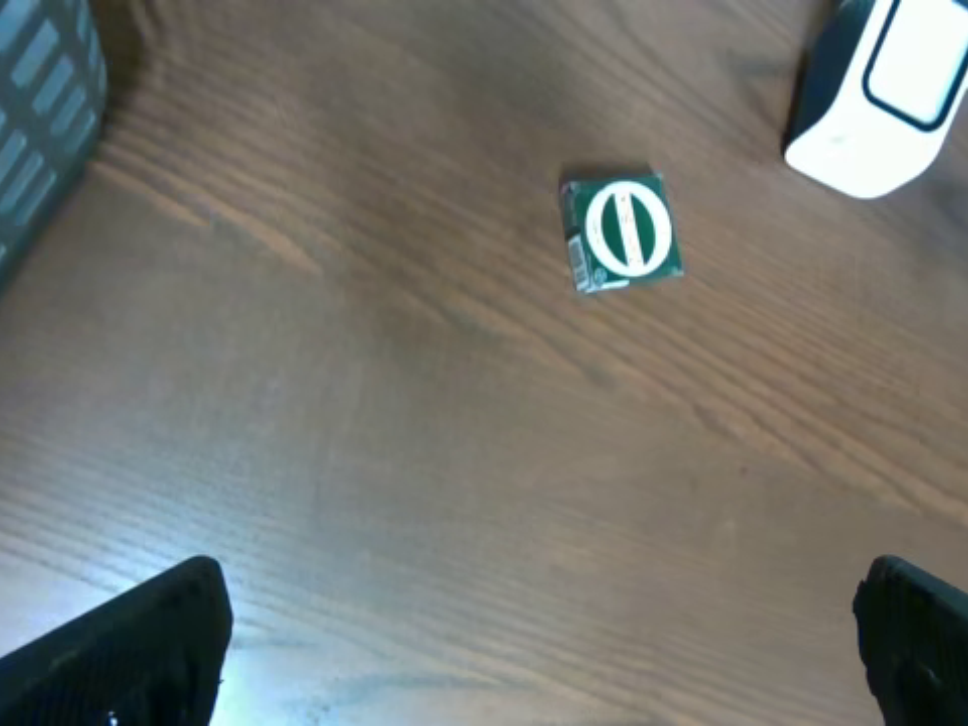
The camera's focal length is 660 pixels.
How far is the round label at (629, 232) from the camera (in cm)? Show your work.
True size ~ 5.8 cm
Opposite edges: (629, 182), (629, 277)
Size in pixels = 277 - 182 = 95 px
Depth = focal length * true size / size in pixels = 660 * 5.8 / 95 = 40.3 cm
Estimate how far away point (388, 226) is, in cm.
37.2
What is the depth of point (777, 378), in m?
0.450
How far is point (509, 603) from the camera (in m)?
0.375
